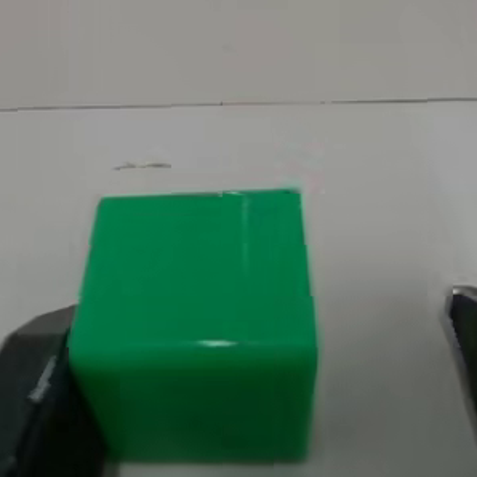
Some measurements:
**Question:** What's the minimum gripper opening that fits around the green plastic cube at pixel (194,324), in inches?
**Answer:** 1.1 in

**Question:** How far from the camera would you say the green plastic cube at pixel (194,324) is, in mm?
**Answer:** 74 mm

